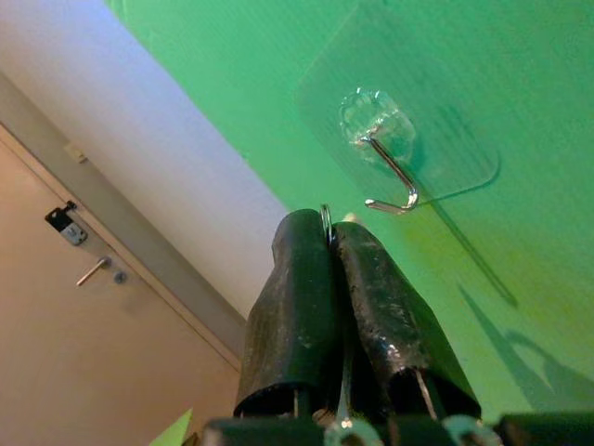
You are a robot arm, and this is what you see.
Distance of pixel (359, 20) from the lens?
~3.6 inches

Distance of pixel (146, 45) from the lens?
~7.5 inches

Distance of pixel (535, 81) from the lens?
~2.9 inches

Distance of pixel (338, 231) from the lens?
~4.0 inches

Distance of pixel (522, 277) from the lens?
~4.4 inches

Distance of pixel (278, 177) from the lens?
~7.4 inches

